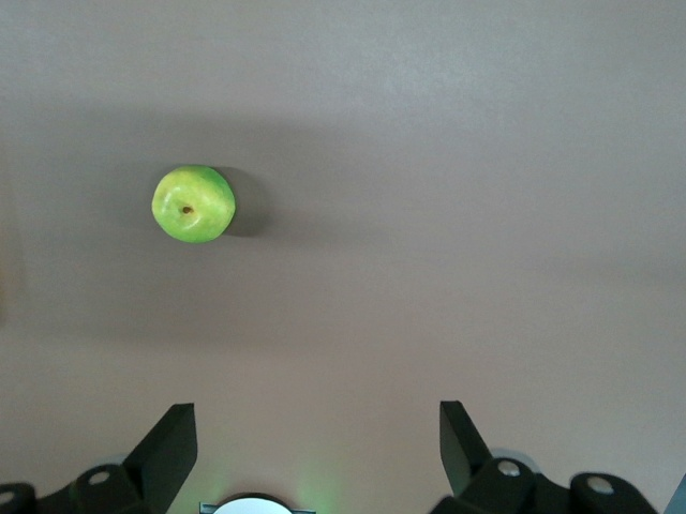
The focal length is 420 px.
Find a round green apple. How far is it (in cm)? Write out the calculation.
Location: (194, 200)
Edges: (158, 185), (230, 221)
Apparent span = √((230 - 158)² + (221 - 185)²) = 80 px
Real span ≈ 7.8 cm
Distance from the camera = focal length · real span / apparent span = 420 · 7.8 / 80 = 41.0 cm
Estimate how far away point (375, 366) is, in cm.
56.9
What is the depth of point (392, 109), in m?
0.448
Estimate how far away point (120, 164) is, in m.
0.462
